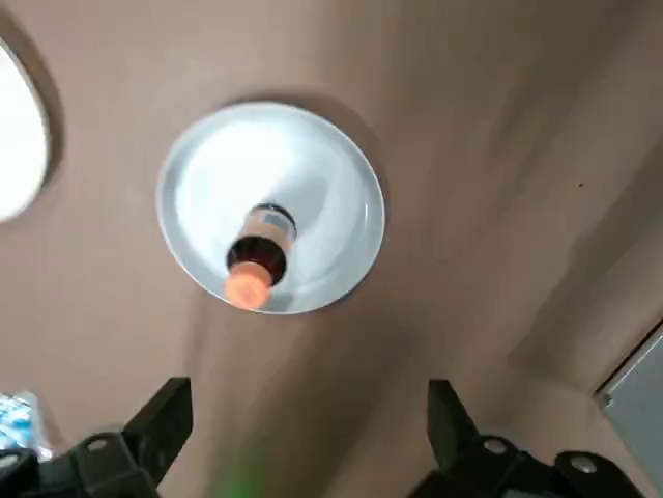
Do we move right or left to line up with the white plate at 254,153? Should be left.
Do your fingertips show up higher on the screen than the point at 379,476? Yes.
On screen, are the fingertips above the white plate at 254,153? No.
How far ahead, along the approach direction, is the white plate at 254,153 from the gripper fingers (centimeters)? About 17.6 centimeters.
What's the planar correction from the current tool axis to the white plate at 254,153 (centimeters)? It's 5.7 centimeters left and 10.9 centimeters up in the gripper's frame.
